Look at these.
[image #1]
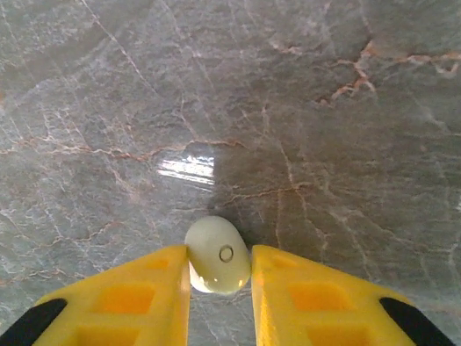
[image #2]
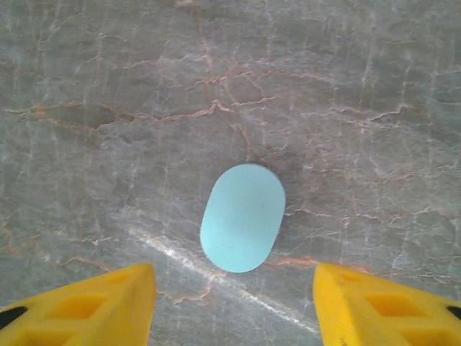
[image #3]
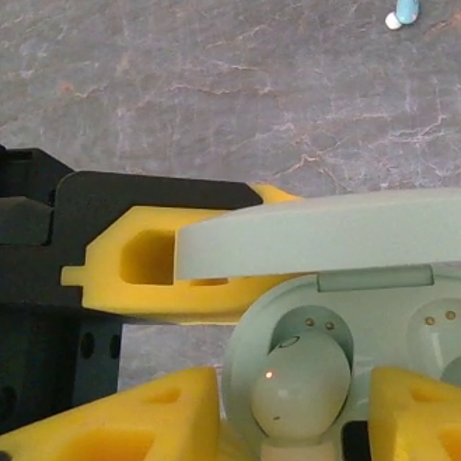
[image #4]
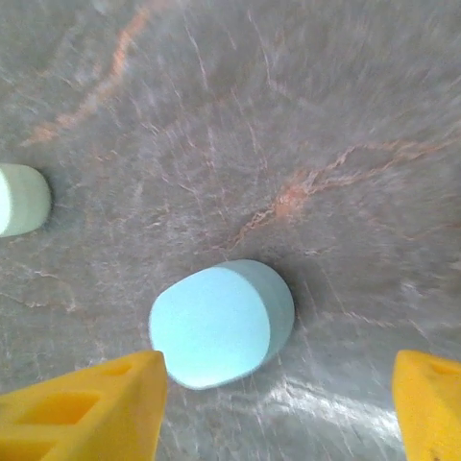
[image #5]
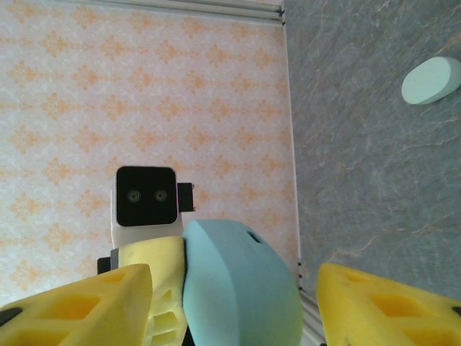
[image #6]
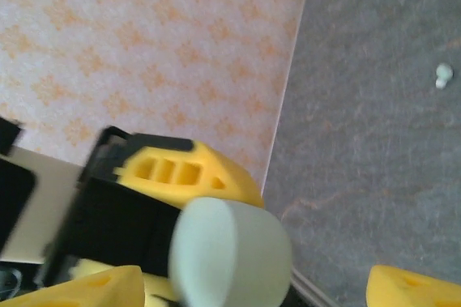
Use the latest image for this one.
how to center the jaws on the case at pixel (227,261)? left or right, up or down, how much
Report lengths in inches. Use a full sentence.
In the plane normal to the approach direction, the tool must move to align with the case at pixel (227,261) by 0.3 inches left and 0.3 inches up.
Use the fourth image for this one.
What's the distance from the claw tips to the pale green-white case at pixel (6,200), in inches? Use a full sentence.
The distance separating the pale green-white case at pixel (6,200) from the fingertips is 7.2 inches.
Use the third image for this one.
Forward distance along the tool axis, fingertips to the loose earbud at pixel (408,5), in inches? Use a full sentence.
Counting only the direction the gripper points, the loose earbud at pixel (408,5) is ahead of the jaw tips by 13.2 inches.
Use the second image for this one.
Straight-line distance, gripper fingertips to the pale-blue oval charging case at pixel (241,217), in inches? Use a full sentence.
Measured from the fingertips, the pale-blue oval charging case at pixel (241,217) is 2.3 inches away.
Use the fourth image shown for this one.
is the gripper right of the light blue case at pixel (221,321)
Yes.
